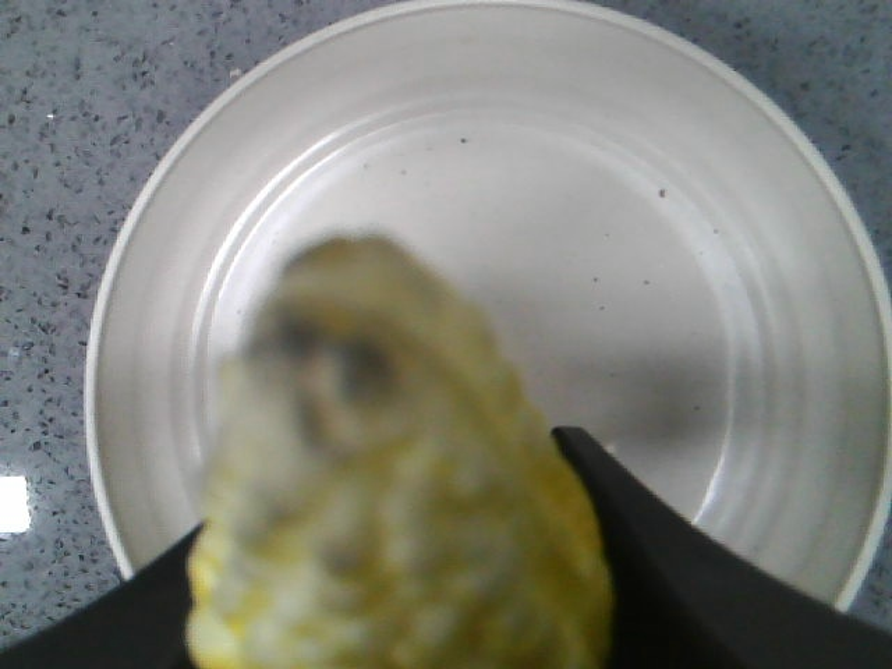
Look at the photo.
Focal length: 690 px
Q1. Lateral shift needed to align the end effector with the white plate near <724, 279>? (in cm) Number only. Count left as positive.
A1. -7.8

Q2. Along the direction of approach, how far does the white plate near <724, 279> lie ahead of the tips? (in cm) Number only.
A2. 7.0

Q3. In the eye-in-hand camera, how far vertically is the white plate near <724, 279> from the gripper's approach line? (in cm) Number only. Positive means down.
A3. -1.1

